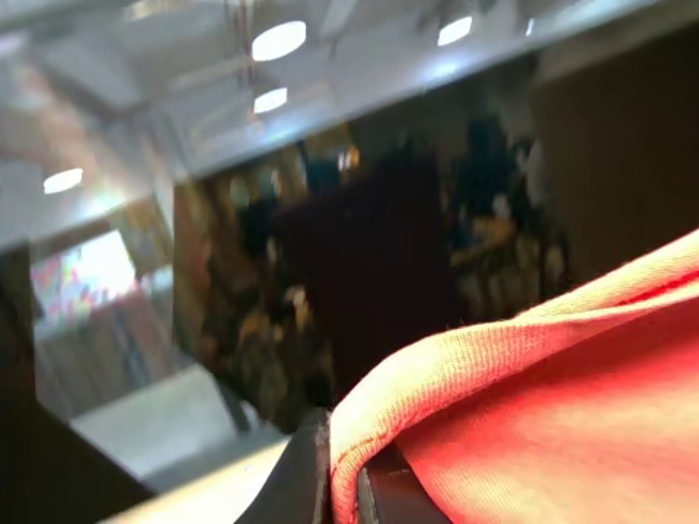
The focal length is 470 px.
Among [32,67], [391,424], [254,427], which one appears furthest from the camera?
[254,427]

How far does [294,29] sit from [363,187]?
23.5 cm

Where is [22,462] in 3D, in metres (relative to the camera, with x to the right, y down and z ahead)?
(-0.469, 0.287, 0.663)

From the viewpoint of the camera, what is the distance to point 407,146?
69.9cm

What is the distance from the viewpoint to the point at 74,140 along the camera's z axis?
2.020ft

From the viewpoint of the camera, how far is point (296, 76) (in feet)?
2.15

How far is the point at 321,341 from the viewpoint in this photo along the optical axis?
2.341 ft

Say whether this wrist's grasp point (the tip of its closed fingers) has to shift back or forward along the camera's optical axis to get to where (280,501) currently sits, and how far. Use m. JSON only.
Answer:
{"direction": "back", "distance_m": 0.037}

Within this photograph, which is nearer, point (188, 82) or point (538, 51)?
point (188, 82)

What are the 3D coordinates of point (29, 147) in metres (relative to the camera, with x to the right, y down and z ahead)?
(-0.419, -0.150, 0.607)

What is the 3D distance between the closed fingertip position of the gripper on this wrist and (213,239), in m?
0.60

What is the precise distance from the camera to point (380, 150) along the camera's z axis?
69.3 cm

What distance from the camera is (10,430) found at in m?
0.65

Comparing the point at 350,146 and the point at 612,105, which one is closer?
the point at 350,146

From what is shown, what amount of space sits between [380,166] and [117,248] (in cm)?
38.9

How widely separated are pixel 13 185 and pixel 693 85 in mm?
1040

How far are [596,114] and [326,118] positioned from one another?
16.95 inches

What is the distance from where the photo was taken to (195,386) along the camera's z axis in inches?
27.16

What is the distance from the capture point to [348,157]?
68.5cm

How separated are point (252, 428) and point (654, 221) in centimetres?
73.7

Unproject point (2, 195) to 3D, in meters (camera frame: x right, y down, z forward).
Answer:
(-0.458, -0.087, 0.610)

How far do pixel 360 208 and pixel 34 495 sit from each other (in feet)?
2.08

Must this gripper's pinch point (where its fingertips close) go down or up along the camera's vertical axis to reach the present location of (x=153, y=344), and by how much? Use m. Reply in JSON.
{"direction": "down", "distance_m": 0.084}

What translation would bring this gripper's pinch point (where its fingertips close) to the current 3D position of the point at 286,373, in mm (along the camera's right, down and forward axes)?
(-93, 134, 616)

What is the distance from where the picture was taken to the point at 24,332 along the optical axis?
0.64 m

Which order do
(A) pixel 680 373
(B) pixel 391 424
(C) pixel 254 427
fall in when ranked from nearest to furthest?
1. (B) pixel 391 424
2. (A) pixel 680 373
3. (C) pixel 254 427

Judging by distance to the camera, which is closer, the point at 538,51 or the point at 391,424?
the point at 391,424
